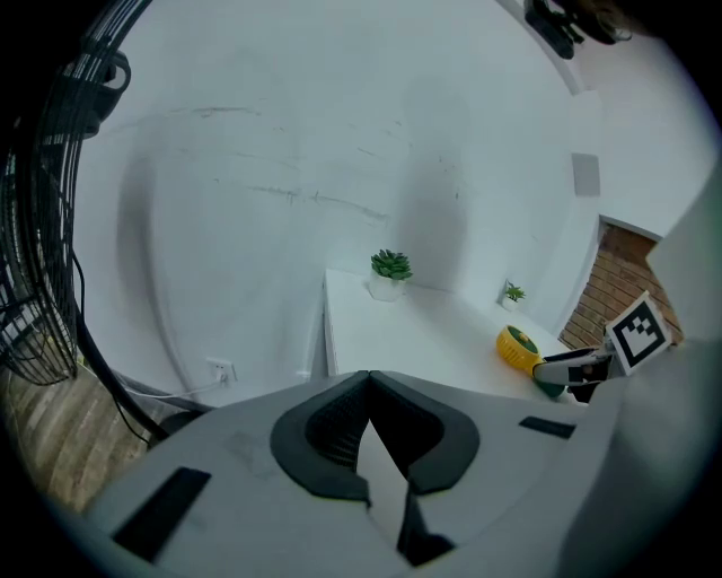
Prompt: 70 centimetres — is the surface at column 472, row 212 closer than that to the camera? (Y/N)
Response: Y

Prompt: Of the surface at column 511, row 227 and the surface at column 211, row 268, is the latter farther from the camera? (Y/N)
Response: N

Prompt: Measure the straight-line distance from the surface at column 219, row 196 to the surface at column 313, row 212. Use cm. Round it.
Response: 18 centimetres

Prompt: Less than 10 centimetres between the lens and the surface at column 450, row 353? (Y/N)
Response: N

